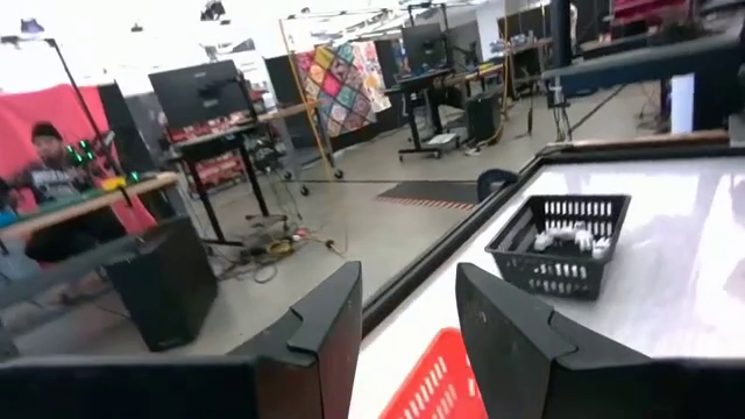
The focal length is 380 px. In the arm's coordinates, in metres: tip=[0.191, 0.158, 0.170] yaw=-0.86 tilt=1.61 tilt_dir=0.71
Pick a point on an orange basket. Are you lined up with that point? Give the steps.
Orange basket: at (438, 393)
Where the gripper would land if lowered straight down: below the image
Error right in the image: about -0.002 m
Error up in the image: about 0.113 m
Image right, in the arm's axes = (cos(yaw), sin(yaw)) = (cos(-0.86), sin(-0.86)) = (0.652, -0.758)
Image up, in the arm's axes = (-sin(yaw), cos(yaw)) = (0.758, 0.652)
Move = error right * image right + error up * image up = -0.002 * (0.652, -0.758) + 0.113 * (0.758, 0.652) = (0.084, 0.075) m
Goal = tip + move = (0.191, 0.158) + (0.084, 0.075) = (0.275, 0.233) m
Length of the move = sqrt(0.084^2 + 0.075^2) = 0.113 m
Lined up (within 0.02 m)? 0.113 >= 0.02, so no
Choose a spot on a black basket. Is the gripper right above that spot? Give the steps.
Black basket: at (560, 272)
Where the gripper would land if lowered straight down: below the image
Error right in the image: about 0.130 m
Error up in the image: about 0.217 m
Image right, in the arm's axes = (cos(yaw), sin(yaw)) = (cos(-0.86), sin(-0.86)) = (0.652, -0.758)
Image up, in the arm's axes = (-sin(yaw), cos(yaw)) = (0.758, 0.652)
Move = error right * image right + error up * image up = 0.130 * (0.652, -0.758) + 0.217 * (0.758, 0.652) = (0.249, 0.043) m
Goal = tip + move = (0.191, 0.158) + (0.249, 0.043) = (0.440, 0.201) m
Length of the move = sqrt(0.249^2 + 0.043^2) = 0.253 m
Lined up (within 0.02 m)? 0.253 >= 0.02, so no
